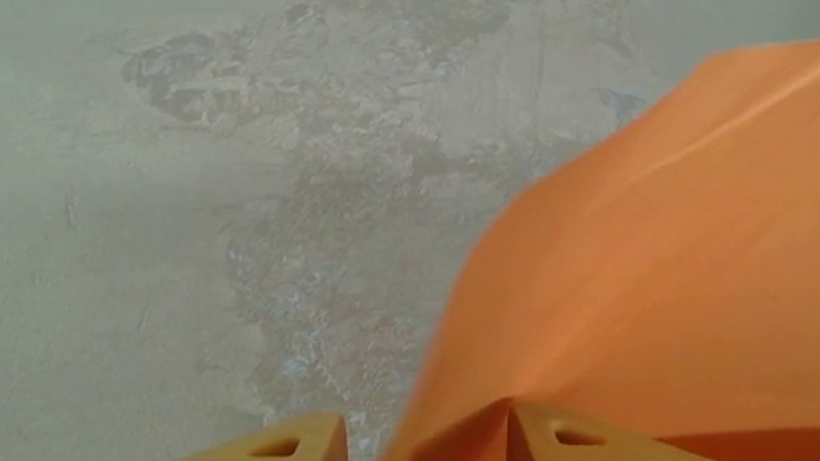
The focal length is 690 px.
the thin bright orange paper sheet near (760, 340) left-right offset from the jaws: Right: 6cm.
